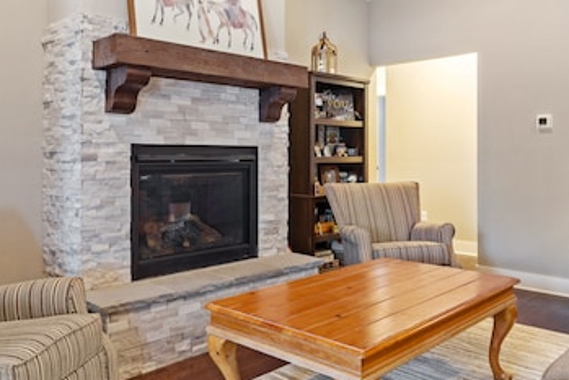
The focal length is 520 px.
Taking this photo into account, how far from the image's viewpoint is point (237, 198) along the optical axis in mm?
3830

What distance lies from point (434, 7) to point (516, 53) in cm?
93

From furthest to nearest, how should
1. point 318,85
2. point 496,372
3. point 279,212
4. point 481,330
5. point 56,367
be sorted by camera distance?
point 318,85 → point 279,212 → point 481,330 → point 496,372 → point 56,367

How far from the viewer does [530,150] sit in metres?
4.31

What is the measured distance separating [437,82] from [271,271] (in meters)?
3.64

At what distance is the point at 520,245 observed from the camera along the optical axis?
441 centimetres

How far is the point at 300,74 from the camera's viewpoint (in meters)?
3.76

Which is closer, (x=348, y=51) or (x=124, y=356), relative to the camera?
(x=124, y=356)

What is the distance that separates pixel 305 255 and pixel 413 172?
2518 mm

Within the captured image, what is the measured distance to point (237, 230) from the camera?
3.84 meters

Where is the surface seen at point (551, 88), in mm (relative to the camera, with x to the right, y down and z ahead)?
(2166, -821, 4166)

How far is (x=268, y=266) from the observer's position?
11.6ft

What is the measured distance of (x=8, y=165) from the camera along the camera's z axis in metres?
3.22

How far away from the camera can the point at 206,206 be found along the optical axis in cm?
367

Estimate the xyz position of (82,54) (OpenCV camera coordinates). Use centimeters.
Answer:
(-115, -77, 297)

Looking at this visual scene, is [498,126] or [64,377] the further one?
[498,126]

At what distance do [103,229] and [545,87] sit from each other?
353 cm

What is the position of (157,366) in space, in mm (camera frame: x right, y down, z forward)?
(-676, 934, 2851)

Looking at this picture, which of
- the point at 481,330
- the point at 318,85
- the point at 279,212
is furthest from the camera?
the point at 318,85

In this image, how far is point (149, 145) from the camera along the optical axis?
3.28 meters

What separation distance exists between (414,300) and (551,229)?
2.52 metres

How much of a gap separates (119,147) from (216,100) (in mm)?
805

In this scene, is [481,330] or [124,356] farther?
[481,330]
